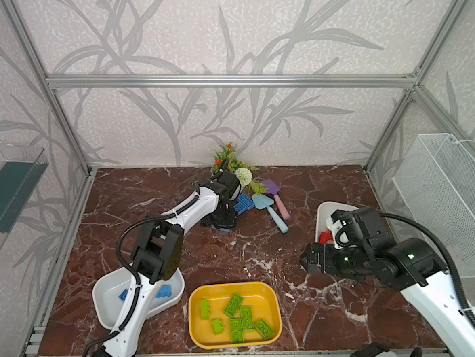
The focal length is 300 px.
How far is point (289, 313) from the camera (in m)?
0.861
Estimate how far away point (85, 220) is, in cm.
107.4
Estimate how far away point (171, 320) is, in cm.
84.4
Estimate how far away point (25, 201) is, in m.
0.711
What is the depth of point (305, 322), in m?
0.845
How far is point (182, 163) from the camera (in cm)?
126.5
